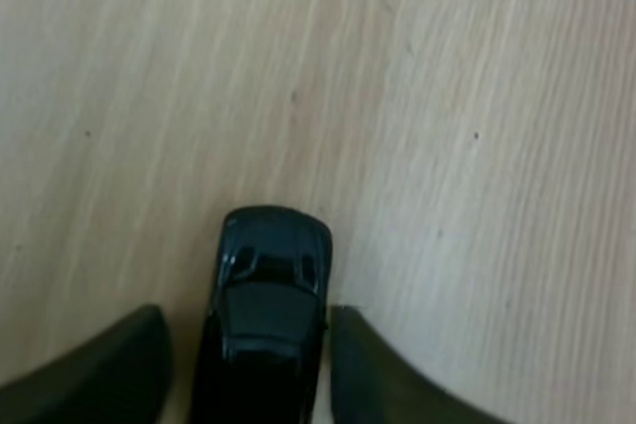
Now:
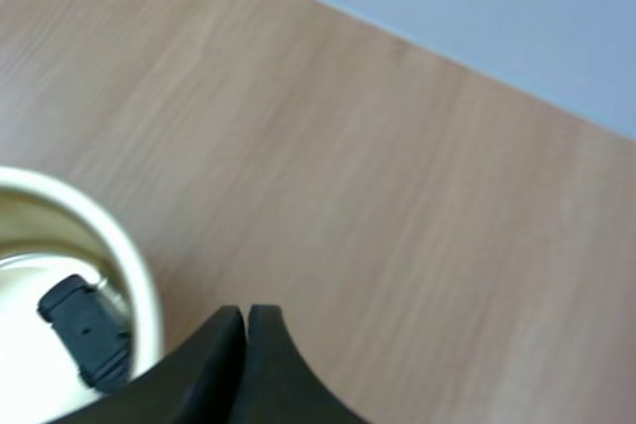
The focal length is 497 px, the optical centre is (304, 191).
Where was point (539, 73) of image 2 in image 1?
out of view
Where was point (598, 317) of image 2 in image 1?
out of view
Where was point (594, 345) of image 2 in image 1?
[540, 9]
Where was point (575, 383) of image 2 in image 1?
[513, 83]
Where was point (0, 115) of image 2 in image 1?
out of view
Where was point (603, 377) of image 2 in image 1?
[558, 62]
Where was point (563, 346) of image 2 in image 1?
[487, 21]
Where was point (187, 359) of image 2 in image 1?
on the gripper
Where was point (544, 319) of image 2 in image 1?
out of view
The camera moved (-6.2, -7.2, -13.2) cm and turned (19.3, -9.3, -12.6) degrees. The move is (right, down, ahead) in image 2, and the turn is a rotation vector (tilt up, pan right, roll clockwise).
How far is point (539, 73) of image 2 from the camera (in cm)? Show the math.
Same point in image 1: out of view, so can't triangulate
Depth by eye ≈ 31.3 cm
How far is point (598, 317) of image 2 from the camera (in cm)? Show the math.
Same point in image 1: out of view, so can't triangulate
Depth by eye ≈ 27.6 cm
